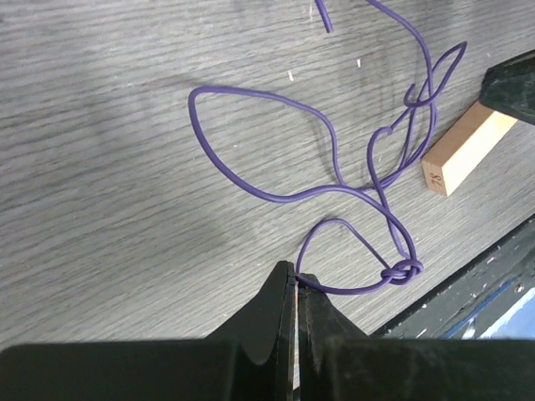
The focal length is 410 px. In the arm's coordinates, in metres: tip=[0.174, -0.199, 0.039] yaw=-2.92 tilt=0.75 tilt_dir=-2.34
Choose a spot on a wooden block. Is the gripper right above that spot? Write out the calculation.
Wooden block: at (482, 126)
Where the gripper would land: (250, 243)
Offset right in the picture ≈ 0.140 m
Offset up in the picture ≈ 0.031 m
Picture right, in the arm's axes = (cos(yaw), sin(yaw)) = (cos(-2.92), sin(-2.92)) = (-0.976, -0.220)
Picture up, in the arm's axes = (-sin(yaw), cos(yaw)) = (0.220, -0.976)
Move = offset right × picture right + offset up × picture up = 0.140 × (-0.976, -0.220) + 0.031 × (0.220, -0.976) = (-0.130, -0.061) m
Target = tip + move = (0.174, -0.199) + (-0.130, -0.061) = (0.044, -0.260) m
Distance to move = √((-0.130)² + (-0.061)²) = 0.144 m
Lined up (within 0.02 m)? 0.144 ≥ 0.02, so no
